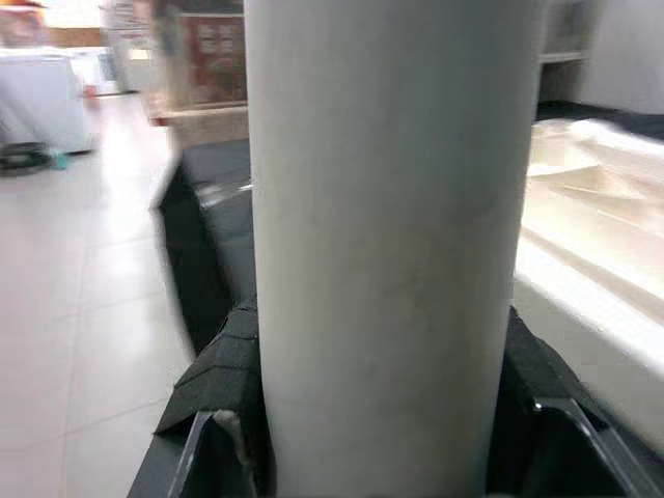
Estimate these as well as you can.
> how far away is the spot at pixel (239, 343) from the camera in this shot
Looks like 7.1 centimeters.
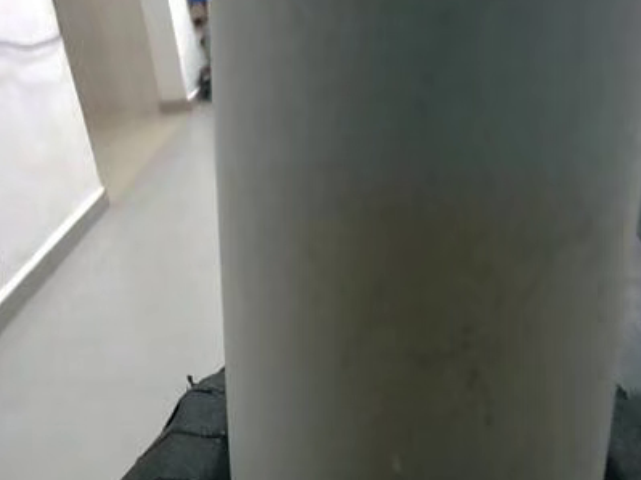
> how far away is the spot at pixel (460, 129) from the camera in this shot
Looks like 5.2 centimeters.
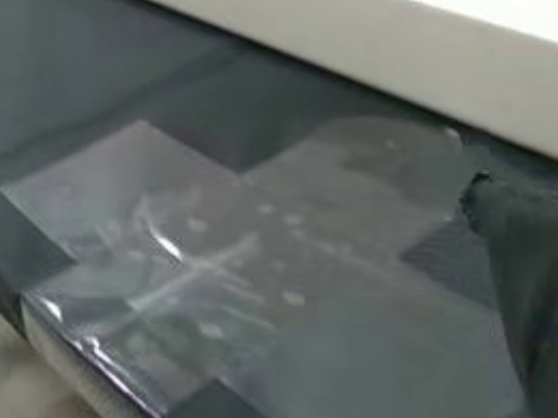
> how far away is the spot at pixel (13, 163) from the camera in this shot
Looks like 27.1 centimeters.
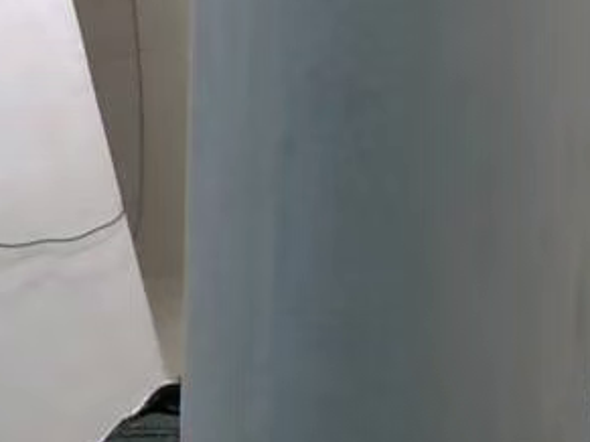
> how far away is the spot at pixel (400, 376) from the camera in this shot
Looks like 5.8 centimeters.
